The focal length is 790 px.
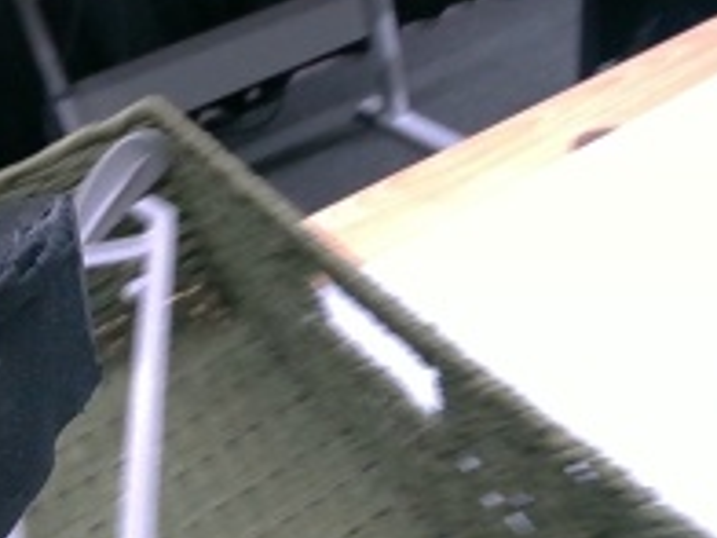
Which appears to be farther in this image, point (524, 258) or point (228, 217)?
point (524, 258)

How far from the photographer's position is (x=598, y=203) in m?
0.47

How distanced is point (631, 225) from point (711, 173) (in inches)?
2.86

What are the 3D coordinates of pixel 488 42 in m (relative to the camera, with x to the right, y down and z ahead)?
(0.385, -0.672, 2.331)

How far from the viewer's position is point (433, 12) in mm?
2483

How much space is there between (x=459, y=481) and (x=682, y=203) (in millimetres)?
272

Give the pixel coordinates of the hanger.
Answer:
(148, 433)

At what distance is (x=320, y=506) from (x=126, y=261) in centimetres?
16.1

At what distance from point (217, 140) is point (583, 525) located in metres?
2.00

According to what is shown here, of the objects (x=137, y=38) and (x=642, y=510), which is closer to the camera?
(x=642, y=510)

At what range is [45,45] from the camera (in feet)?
4.91

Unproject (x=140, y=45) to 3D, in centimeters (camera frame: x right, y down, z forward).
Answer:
(-48.5, -49.9, 177.2)

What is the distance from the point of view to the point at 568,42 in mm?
2250

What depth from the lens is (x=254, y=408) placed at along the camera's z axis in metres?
0.37

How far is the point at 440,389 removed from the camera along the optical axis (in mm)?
229

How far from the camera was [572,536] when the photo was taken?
8.04 inches

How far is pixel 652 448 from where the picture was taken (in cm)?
31.8

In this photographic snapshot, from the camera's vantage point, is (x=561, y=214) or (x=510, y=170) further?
(x=510, y=170)
